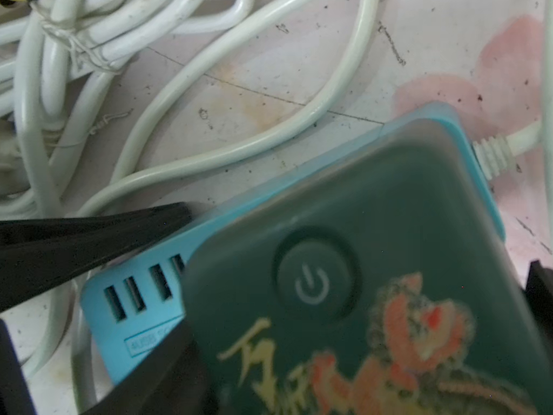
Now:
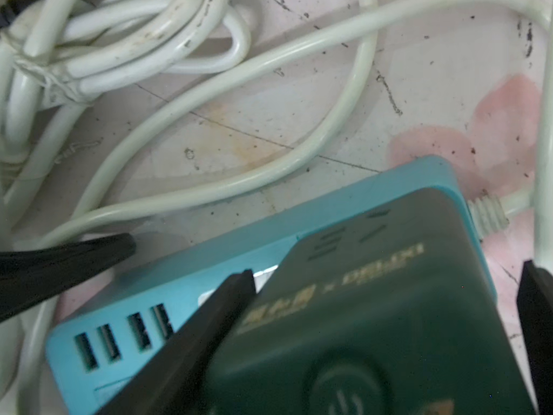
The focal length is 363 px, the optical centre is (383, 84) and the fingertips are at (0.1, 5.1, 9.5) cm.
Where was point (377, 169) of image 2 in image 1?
[382, 121]
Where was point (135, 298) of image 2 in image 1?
[155, 250]
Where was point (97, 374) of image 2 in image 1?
[126, 324]
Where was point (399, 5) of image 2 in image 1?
out of view
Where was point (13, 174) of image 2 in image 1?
[53, 142]
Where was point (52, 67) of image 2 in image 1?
[76, 34]
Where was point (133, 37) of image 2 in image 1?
out of view
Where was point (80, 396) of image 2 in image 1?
[113, 346]
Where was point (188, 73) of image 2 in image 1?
[198, 32]
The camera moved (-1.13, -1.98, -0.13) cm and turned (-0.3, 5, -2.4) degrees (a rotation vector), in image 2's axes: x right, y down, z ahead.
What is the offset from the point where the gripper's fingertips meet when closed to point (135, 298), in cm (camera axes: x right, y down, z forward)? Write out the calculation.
Same point in image 1: (155, 250)
Lens distortion: small
Without the rotation = (155, 250) rotated by (0.3, -5, 2.4) degrees = (101, 247)
Disparity in y = 247 - 298 = -51 px
Pixels from centre = 247 - 84 = 163 px
Depth = (focal length · move down - pixels from centre · move ahead) / disparity = (363 · (-1.98) - 163 · (-0.13)) / (-51) = (-718.74 - (-21.19)) / (-51) = -697.55 / (-51) = 13.7 cm
Right of the camera ≈ -9.4 cm
Down from the camera ≈ 7.6 cm
From the fingertips = (right, down, depth) - fingertips = (-9.4, 7.6, 13.7) - (0.1, 5.1, 9.5) = (-9.5, 2.5, 4.2) cm
Is that point where the fingertips would close? no
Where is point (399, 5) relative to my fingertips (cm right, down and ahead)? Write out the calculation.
Same point in image 1: out of view, so can't triangulate
Depth by eye ≈ 13.9 cm
Right of the camera ≈ 0.6 cm
Down from the camera ≈ -2.8 cm
From the fingertips = (right, down, depth) - fingertips = (0.6, -2.8, 13.9) - (0.1, 5.1, 9.5) = (0.5, -7.9, 4.4) cm
Is that point where the fingertips would close? no
